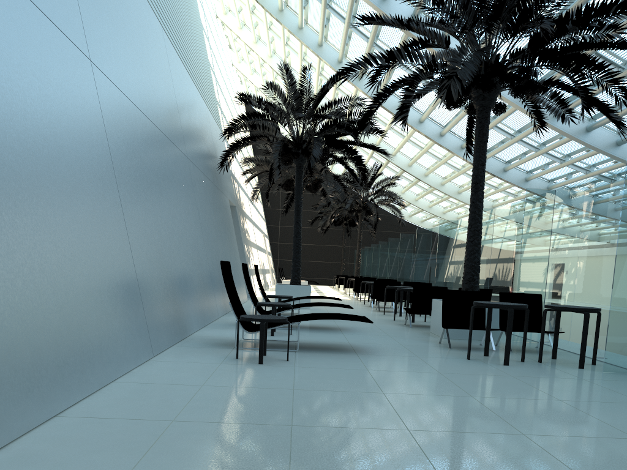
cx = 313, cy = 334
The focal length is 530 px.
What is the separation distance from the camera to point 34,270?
3.73 metres

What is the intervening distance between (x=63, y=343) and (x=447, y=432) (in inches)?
113

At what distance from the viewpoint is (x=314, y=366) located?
19.9 ft

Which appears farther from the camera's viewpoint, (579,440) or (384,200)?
(384,200)

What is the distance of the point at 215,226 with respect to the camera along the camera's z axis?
512 inches

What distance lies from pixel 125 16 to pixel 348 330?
605 cm

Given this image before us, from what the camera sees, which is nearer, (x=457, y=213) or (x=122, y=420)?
(x=122, y=420)

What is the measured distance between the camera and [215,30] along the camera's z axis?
23.4 metres

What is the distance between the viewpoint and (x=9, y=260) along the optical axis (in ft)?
11.2

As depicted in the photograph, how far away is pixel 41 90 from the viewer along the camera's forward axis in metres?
4.36

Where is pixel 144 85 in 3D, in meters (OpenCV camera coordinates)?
(-2.56, -3.77, 8.09)

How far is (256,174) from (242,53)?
46.1 feet

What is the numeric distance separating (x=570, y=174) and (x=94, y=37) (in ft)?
59.9

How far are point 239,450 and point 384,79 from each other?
18.9 metres

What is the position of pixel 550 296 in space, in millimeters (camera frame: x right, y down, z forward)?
(4054, -648, 9144)

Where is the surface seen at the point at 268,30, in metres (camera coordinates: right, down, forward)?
(-1.96, -13.19, 23.19)

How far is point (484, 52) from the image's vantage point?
7968mm

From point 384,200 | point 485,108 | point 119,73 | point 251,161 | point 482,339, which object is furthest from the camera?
point 384,200

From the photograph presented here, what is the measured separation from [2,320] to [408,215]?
37900 millimetres

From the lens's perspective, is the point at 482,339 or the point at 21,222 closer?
the point at 21,222

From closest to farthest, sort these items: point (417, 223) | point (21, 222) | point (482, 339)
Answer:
point (21, 222) → point (482, 339) → point (417, 223)

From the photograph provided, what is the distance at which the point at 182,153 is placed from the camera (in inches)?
402

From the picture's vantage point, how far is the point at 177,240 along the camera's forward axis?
849 centimetres
